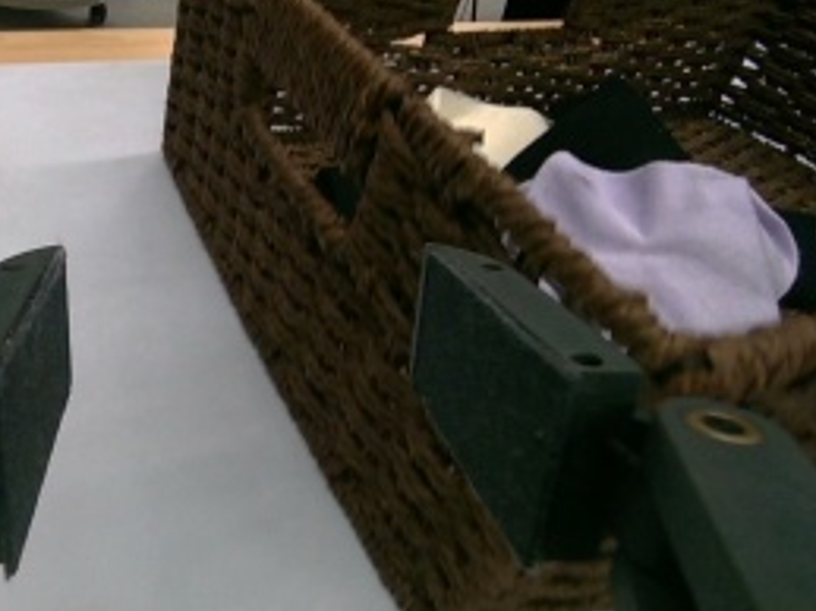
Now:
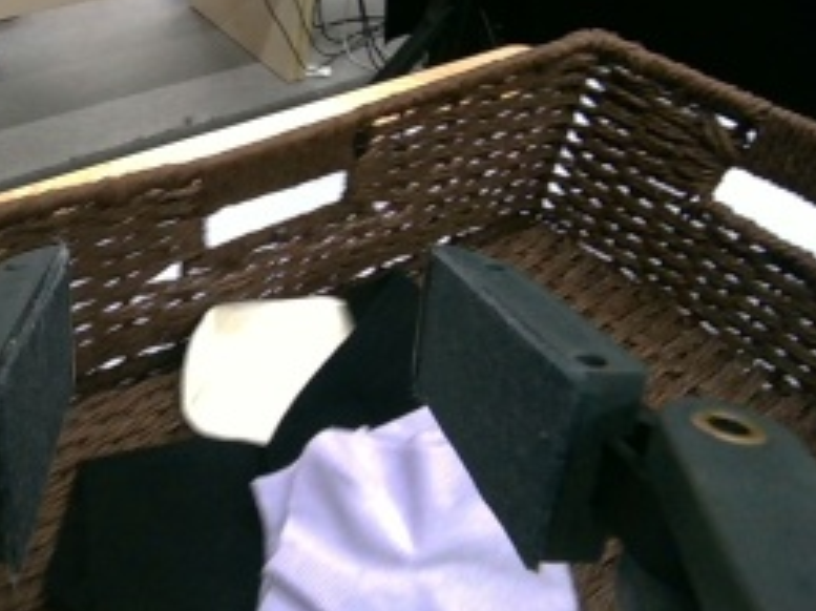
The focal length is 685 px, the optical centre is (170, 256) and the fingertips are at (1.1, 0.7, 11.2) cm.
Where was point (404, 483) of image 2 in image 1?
[634, 194]
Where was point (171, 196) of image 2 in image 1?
out of view
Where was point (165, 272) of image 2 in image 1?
[412, 38]
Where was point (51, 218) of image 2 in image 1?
out of view
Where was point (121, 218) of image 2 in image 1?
out of view
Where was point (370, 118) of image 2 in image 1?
out of view
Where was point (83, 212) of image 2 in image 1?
out of view
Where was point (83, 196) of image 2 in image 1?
out of view
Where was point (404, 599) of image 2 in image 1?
[631, 273]
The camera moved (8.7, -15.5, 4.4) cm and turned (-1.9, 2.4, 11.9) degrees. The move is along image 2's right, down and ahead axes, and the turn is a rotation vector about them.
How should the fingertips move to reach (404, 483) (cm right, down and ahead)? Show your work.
In image 1: (634, 194)
Lens distortion: small
With the camera's turn undone = (634, 194) rotated by (1.9, -2.4, -11.9) degrees = (572, 83)
Parallax in y = 83 - 483 = -400 px
Pixels from centre = 83 - 256 = -173 px
Depth = (focal length · move down - pixels from centre · move ahead) / parallax = (685 · (-15.5) - (-173) · 4.4) / (-400) = (-10617.5 - (-761.2)) / (-400) = -9856.3 / (-400) = 24.6 cm
Right of the camera = (x - centre x) · depth / focal length = (404 - 170) · 24.6 / 685 = 8.4 cm
Down from the camera = (y - centre y) · depth / focal length = (483 - 256) · 24.6 / 685 = 8.2 cm
Offset = (right, down, depth) - fingertips = (8.4, 8.2, 24.6) - (1.1, 0.7, 11.2) = (7.3, 7.5, 13.4) cm
Is that point where the fingertips would close? no
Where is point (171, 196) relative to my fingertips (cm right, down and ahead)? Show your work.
In image 1: out of view, so can't triangulate
Depth by eye ≈ 28.7 cm
Right of the camera = (x - centre x) · depth / focal length = (171 - 170) · 28.7 / 685 = 0.0 cm
Down from the camera = (y - centre y) · depth / focal length = (196 - 256) · 28.7 / 685 = -2.5 cm
Offset = (right, down, depth) - fingertips = (0.0, -2.5, 28.7) - (1.1, 0.7, 11.2) = (-1.1, -3.2, 17.5) cm
Is that point where the fingertips would close? no
